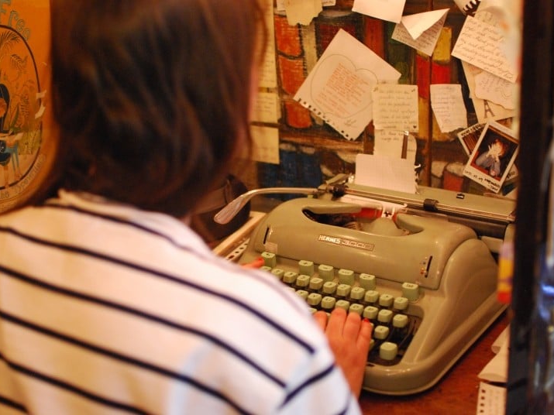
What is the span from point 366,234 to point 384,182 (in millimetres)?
274

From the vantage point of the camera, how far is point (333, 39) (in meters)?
1.63

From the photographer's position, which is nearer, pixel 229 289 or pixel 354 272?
pixel 229 289

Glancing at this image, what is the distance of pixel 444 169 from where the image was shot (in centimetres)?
158

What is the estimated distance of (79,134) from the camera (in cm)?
69

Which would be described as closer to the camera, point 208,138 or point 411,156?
point 208,138

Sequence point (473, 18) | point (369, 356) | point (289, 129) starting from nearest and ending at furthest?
1. point (369, 356)
2. point (473, 18)
3. point (289, 129)

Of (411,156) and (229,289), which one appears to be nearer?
(229,289)

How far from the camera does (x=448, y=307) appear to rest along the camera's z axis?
46.2 inches

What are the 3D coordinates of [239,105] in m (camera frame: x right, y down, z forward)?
(-0.04, -0.10, 0.69)

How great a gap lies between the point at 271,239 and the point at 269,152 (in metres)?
0.50

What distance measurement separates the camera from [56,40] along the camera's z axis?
2.26 feet

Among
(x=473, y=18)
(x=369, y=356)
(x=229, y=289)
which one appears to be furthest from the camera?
(x=473, y=18)

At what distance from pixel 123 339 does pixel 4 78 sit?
42.8 inches

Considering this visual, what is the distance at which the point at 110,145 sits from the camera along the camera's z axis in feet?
2.19

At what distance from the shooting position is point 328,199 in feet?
4.99

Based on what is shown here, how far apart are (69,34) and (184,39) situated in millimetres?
118

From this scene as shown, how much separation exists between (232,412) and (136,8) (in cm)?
37

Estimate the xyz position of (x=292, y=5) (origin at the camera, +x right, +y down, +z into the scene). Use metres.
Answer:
(0.04, -0.48, 1.66)

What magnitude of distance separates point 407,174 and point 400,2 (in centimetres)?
37

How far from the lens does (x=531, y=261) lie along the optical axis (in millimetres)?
629

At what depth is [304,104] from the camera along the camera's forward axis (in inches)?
67.9

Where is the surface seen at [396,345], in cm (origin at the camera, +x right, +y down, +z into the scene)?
(19, 22, 111)
